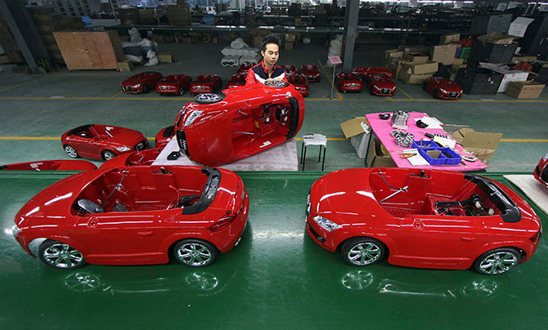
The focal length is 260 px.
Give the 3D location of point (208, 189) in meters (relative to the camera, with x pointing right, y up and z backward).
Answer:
(-0.73, -0.27, -2.89)

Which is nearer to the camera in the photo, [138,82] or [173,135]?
[173,135]

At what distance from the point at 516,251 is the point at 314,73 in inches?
436

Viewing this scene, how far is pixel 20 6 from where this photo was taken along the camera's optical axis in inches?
509

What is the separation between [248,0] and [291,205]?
34.4 meters

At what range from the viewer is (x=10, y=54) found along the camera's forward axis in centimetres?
1517

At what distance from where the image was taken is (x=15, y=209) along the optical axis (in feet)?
11.9

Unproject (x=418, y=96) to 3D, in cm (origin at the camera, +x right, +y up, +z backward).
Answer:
(625, 296, -1111)

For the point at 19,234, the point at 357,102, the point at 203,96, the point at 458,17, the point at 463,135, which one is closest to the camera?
the point at 19,234

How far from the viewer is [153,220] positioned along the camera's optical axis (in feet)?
8.18

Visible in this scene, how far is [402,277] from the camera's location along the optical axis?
2.73 metres

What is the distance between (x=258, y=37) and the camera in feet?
59.1

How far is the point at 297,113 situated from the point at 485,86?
11.2 meters

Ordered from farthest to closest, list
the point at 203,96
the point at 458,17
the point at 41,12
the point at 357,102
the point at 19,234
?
1. the point at 458,17
2. the point at 41,12
3. the point at 357,102
4. the point at 203,96
5. the point at 19,234

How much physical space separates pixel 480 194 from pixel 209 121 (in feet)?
11.9

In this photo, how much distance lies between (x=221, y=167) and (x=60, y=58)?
17.0 meters

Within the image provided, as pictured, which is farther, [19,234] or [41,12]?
[41,12]

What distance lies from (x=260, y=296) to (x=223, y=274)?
47 cm

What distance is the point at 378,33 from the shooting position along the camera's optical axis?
22.3m

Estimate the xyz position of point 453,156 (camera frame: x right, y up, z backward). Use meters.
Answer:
(3.09, 0.15, -4.41)

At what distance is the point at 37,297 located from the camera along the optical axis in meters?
2.54

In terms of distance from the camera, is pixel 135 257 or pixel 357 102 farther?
pixel 357 102

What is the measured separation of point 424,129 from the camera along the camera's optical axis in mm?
5578
